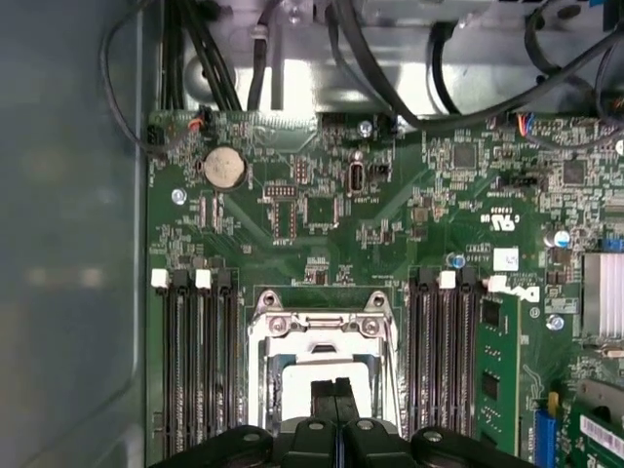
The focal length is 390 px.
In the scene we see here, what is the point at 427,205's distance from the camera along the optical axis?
198mm

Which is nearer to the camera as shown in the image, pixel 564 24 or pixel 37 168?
pixel 37 168

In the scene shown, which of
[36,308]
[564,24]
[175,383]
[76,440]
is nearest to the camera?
[36,308]

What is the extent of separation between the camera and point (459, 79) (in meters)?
0.212

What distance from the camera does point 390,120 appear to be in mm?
193

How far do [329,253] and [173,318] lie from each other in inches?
3.32

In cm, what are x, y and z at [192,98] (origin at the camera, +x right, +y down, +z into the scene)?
(-6.5, -7.7, 21.4)

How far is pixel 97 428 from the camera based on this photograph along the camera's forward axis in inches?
6.15

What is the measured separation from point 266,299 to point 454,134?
0.129m

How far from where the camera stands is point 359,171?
186mm

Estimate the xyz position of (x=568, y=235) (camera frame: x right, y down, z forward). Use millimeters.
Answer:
(130, -1, 192)

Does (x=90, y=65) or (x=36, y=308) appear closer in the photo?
(x=36, y=308)

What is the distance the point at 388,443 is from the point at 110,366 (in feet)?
0.414

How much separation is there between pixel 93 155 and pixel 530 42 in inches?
8.15

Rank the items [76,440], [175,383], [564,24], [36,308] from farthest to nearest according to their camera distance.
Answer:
1. [564,24]
2. [175,383]
3. [76,440]
4. [36,308]

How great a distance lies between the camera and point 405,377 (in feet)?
0.647

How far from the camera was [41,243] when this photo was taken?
0.122 meters

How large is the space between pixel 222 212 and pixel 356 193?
0.225 ft

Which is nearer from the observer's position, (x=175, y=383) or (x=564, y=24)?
(x=175, y=383)

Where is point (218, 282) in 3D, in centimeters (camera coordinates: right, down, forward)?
(-4.2, 2.1, 18.0)

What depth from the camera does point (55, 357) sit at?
12.9 centimetres

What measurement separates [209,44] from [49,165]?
0.116 metres

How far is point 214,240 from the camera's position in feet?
0.648
